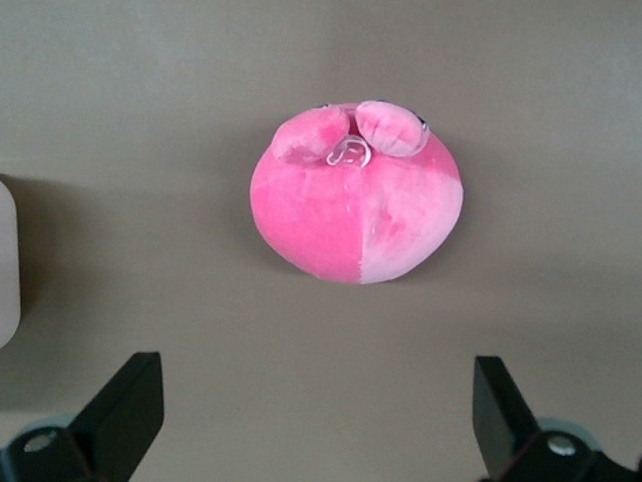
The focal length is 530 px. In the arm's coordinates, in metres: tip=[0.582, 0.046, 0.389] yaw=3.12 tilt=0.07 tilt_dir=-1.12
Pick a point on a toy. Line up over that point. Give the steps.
Toy: at (358, 195)
Spot straight below the gripper: (352, 234)
Offset right in the image ≈ 0.005 m
Offset up in the image ≈ 0.031 m
Image right, in the arm's axes = (cos(yaw), sin(yaw)) = (cos(3.12), sin(3.12)) = (-1.000, 0.022)
Image up, in the arm's axes = (-sin(yaw), cos(yaw)) = (-0.022, -1.000)
Move = offset right * image right + offset up * image up = 0.005 * (-1.000, 0.022) + 0.031 * (-0.022, -1.000) = (-0.006, -0.031) m
Target = tip + move = (0.582, 0.046) + (-0.006, -0.031) = (0.576, 0.015) m
Distance to move = sqrt((-0.006)^2 + (-0.031)^2) = 0.032 m
Lined up before moving (within 0.02 m)? 0.032 >= 0.02, so no
